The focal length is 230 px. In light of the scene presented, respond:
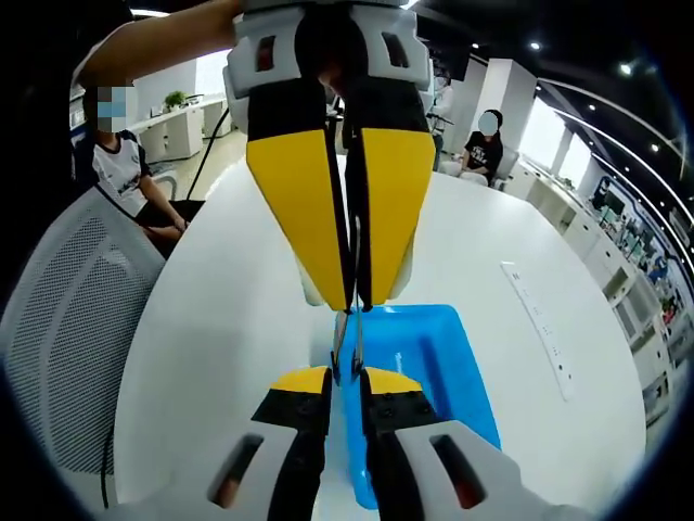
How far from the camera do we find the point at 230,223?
1.101ft

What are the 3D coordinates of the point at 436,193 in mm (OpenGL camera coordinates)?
(230, 188, -553)

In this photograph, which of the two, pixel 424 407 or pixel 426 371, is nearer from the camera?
pixel 424 407

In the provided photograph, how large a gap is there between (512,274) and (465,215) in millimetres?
197

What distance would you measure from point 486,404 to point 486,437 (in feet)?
0.11

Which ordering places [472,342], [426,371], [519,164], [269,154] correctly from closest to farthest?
[269,154]
[426,371]
[472,342]
[519,164]

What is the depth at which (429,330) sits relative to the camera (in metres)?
0.23

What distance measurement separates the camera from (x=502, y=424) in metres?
0.17

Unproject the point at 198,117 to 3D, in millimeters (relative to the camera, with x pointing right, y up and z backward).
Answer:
(-2114, 2075, -2208)

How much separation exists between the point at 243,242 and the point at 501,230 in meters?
0.57

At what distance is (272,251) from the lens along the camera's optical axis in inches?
12.00

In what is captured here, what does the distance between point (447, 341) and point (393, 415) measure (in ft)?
0.56

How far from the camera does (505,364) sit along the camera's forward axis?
22.6 centimetres

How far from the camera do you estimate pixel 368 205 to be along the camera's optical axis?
5.7 cm

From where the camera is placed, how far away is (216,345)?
0.20 metres

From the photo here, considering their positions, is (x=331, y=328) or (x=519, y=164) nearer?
(x=331, y=328)

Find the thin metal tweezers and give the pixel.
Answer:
[339, 333]

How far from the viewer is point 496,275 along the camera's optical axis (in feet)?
1.16
